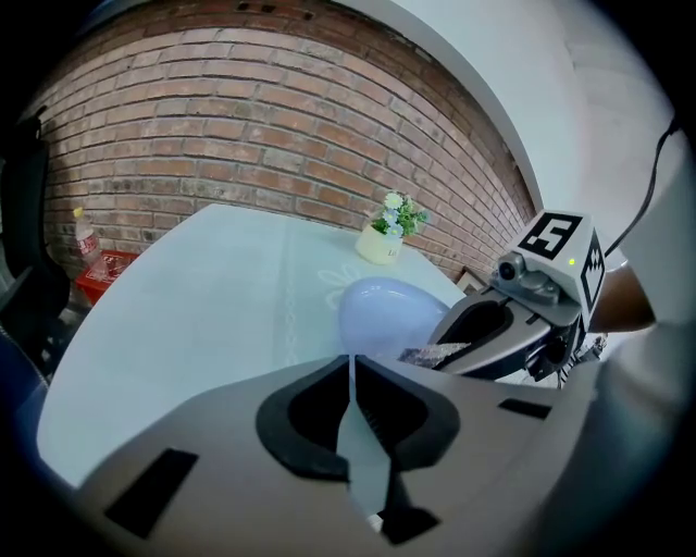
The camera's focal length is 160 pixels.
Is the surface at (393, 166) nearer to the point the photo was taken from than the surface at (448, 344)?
no

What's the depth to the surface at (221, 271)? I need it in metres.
About 0.201 m from the camera.

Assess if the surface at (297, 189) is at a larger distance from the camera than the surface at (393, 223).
yes

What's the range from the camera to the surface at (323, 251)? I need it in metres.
About 0.360 m.

